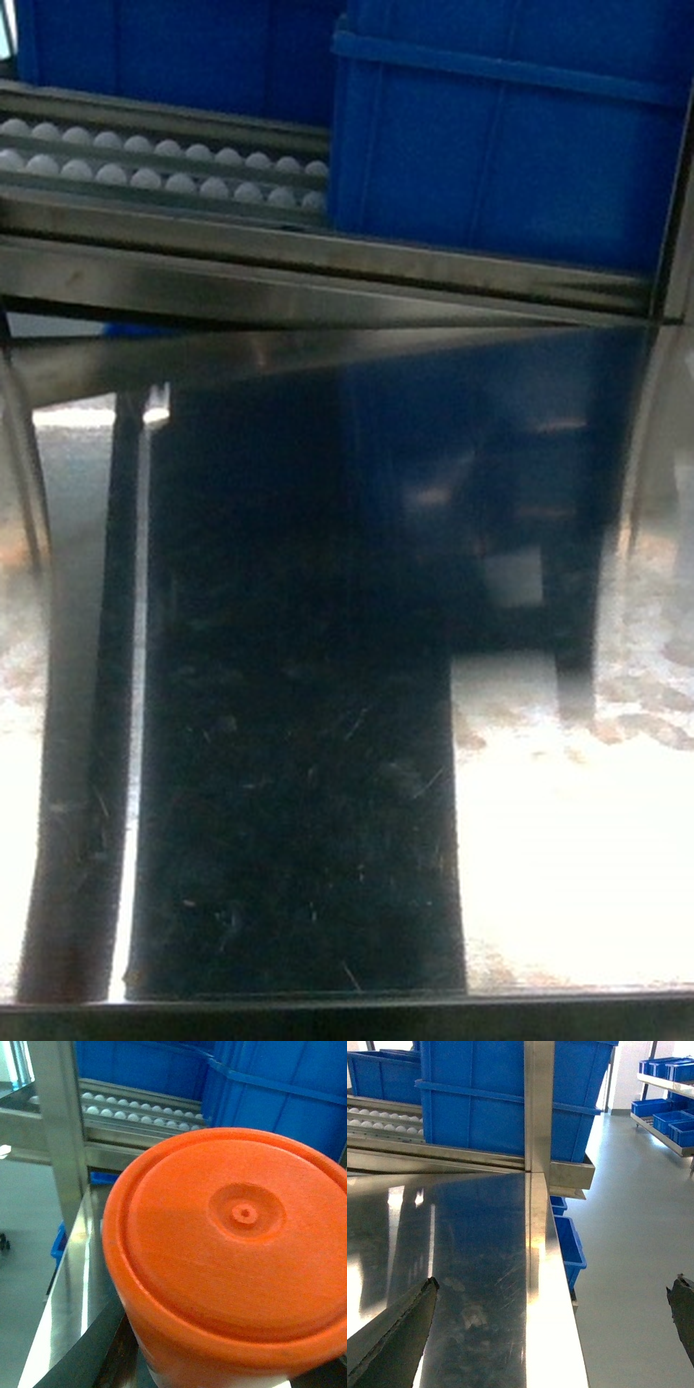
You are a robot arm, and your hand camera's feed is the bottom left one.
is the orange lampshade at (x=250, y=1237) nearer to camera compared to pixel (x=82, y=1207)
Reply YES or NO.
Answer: YES.
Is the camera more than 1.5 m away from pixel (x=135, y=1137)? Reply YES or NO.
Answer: NO.
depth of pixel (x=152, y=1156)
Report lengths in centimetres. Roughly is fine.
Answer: Approx. 7 cm.
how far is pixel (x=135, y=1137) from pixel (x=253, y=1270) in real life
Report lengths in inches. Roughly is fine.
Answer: Approx. 23 in.
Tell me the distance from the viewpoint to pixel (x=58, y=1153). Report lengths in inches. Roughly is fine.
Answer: Approx. 22 in.
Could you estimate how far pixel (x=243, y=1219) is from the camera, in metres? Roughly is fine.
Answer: Approx. 0.06 m.
